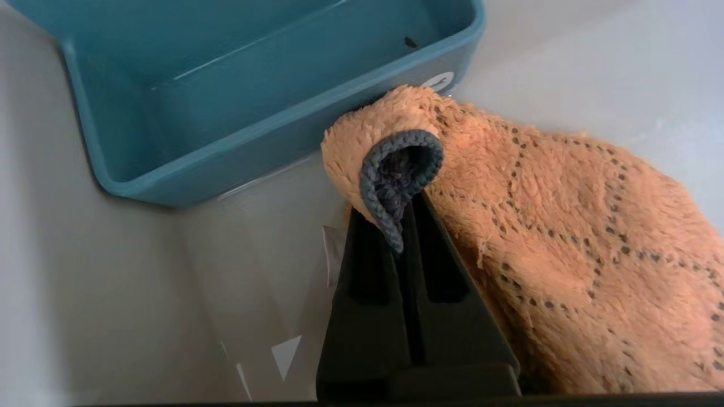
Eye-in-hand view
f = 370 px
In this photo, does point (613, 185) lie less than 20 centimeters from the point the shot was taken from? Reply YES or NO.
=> YES.
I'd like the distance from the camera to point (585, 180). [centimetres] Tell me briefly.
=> 15.7 centimeters, roughly.
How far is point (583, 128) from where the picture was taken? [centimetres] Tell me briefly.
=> 18.6 centimeters from the camera.
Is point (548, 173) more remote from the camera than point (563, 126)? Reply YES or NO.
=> NO.
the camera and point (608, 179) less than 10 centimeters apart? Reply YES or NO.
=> NO.
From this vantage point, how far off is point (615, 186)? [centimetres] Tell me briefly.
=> It's about 15.6 centimeters away.
